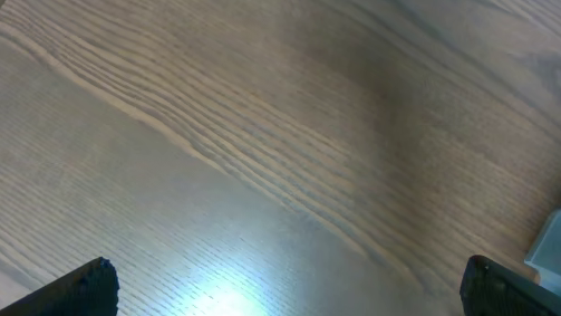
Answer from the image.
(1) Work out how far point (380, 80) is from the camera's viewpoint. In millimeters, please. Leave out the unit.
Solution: 361
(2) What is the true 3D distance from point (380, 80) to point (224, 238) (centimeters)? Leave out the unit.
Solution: 21.9
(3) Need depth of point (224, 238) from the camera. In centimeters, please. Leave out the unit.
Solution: 35.3
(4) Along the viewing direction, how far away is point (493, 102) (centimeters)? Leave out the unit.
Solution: 35.7
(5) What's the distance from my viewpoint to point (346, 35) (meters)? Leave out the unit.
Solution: 0.366
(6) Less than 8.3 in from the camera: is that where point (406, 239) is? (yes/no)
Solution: no
